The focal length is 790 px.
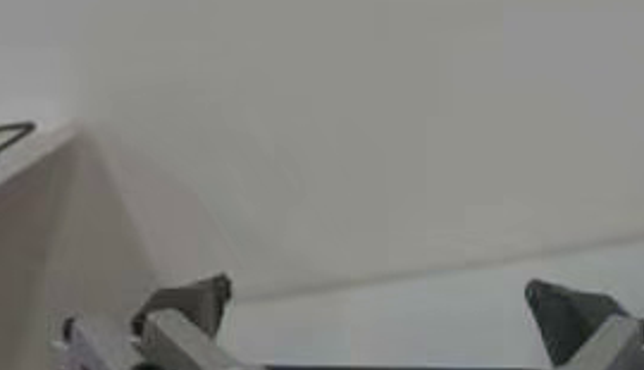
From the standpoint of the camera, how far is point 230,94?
70.6cm

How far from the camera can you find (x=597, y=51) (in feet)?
2.135

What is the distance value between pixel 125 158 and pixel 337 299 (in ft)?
0.771

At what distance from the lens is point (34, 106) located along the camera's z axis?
73.5cm

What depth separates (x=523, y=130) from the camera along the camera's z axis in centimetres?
68.0

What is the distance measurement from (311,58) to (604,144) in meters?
0.267

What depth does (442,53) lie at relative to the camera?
66.9cm

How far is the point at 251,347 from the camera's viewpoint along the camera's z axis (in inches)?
26.57

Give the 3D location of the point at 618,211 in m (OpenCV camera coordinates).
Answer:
(0.263, 0.023, 0.689)

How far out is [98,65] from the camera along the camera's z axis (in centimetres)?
71.5

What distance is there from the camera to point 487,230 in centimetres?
71.2

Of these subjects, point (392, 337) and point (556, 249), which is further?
point (556, 249)

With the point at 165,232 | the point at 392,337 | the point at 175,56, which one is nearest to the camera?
the point at 392,337

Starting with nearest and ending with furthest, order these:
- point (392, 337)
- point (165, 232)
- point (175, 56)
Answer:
1. point (392, 337)
2. point (175, 56)
3. point (165, 232)

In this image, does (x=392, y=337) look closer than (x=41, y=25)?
Yes

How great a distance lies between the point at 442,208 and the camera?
71.2 centimetres

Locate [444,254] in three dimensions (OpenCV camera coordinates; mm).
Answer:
(113, 62, 724)

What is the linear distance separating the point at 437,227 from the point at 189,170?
0.767 ft

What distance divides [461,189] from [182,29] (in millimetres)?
287

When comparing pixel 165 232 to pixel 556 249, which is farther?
pixel 165 232

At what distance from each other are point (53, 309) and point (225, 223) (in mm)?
202

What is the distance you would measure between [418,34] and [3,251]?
454 millimetres

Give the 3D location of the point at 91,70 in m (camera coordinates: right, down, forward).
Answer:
(-0.209, -0.105, 0.717)
